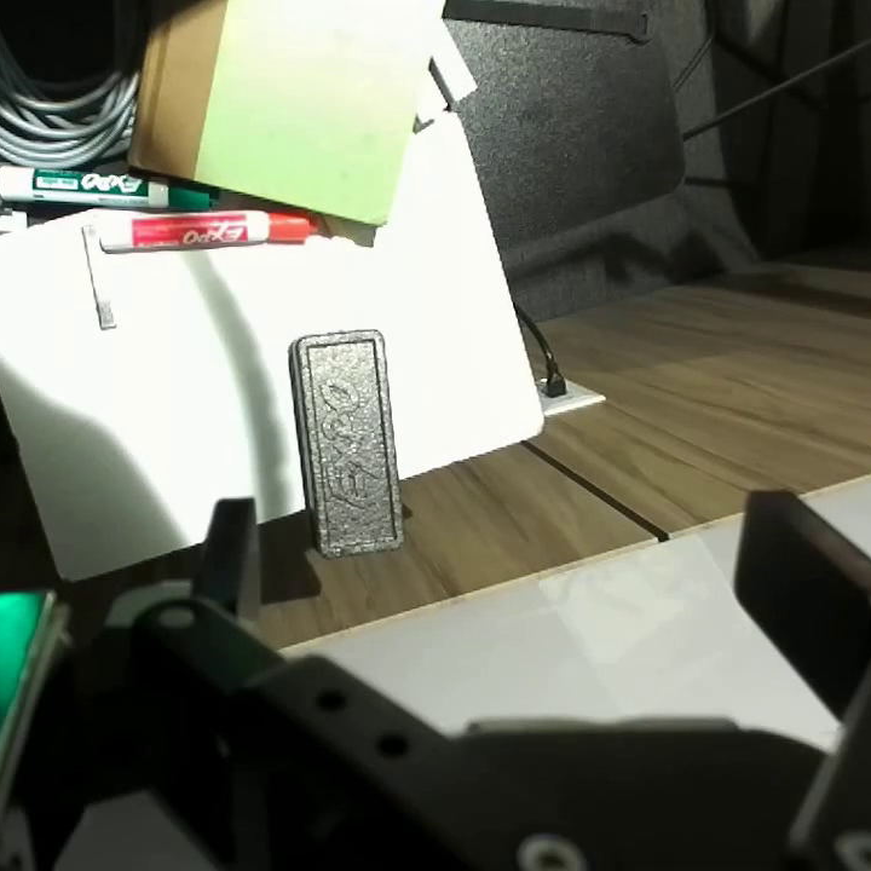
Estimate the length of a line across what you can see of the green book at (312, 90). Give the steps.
True size ≈ 14.9 cm
Opposite edges: (146, 53), (414, 114)
Size in pixels = √((414 - 146)² + (114 - 53)²) = 275 px
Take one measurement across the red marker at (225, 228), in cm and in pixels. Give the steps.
True size ≈ 12.0 cm
Opposite edges: (98, 235), (313, 224)
Size in pixels = √((313 - 98)² + (235 - 224)²) = 215 px
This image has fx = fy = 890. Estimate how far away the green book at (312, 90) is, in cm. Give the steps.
Depth = focal length · true size / size in pixels = 890 · 14.9 / 275 = 48.2 cm
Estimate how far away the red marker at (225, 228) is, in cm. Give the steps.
Depth = focal length · true size / size in pixels = 890 · 12.0 / 215 = 49.7 cm
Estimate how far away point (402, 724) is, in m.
0.087
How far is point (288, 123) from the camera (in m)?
0.485
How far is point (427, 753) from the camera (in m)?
0.082
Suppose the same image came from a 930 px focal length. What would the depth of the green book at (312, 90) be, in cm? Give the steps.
Depth = focal length · true size / size in pixels = 930 · 14.9 / 275 = 50.4 cm
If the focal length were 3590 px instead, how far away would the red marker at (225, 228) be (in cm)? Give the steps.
Depth = focal length · true size / size in pixels = 3590 · 12.0 / 215 = 200.4 cm
